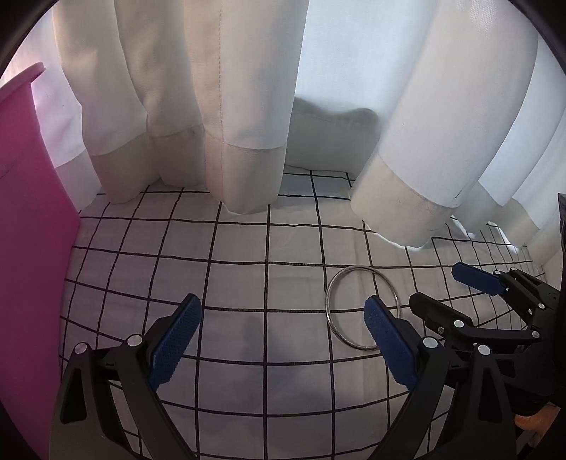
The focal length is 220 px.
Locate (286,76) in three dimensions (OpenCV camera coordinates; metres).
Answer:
(0.002, -0.096, 0.104)

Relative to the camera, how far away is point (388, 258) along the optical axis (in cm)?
19.1

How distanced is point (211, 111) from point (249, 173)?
0.06 meters

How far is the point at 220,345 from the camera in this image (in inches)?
5.27

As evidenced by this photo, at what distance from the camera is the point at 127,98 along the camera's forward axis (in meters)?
0.12

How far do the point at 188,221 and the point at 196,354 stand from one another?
0.12 meters

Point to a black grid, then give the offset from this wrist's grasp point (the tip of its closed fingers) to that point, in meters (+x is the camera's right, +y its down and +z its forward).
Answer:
(247, 247), offset (-0.030, -0.026, 0.050)

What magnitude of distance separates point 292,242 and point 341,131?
0.13m

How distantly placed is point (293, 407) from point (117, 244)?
0.669 ft

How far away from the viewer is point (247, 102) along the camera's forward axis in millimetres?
116

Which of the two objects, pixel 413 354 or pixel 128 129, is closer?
pixel 413 354

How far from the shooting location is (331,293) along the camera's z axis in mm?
166

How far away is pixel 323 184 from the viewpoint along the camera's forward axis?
0.24 m

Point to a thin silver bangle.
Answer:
(327, 301)

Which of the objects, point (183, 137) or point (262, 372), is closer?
point (262, 372)

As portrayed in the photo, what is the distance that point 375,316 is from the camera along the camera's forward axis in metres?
0.10

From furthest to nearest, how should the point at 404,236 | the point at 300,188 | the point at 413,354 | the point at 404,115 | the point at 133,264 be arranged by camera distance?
the point at 300,188
the point at 404,236
the point at 133,264
the point at 404,115
the point at 413,354

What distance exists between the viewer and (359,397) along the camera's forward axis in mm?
120

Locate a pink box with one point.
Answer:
[32, 212]

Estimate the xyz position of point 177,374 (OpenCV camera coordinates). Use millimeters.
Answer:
(-74, 96, 117)
